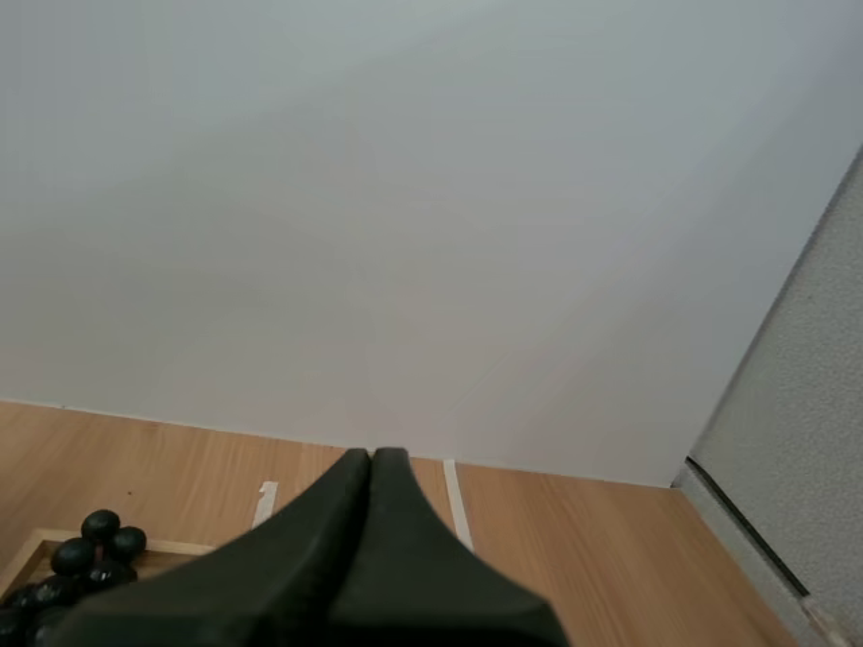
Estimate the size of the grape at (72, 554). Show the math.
Real size: about 1.9 cm
Edge pixels: (72, 538), (72, 574)
Size in pixels = 574 - 538 = 36 px
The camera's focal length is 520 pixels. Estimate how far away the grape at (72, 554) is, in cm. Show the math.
Depth = focal length * real size / size in pixels = 520 * 1.9 / 36 = 27.4 cm
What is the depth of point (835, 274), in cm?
43.3
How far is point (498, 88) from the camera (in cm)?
37.4
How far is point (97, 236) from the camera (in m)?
0.392
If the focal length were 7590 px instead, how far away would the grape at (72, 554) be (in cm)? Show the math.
Depth = focal length * real size / size in pixels = 7590 * 1.9 / 36 = 400.6 cm
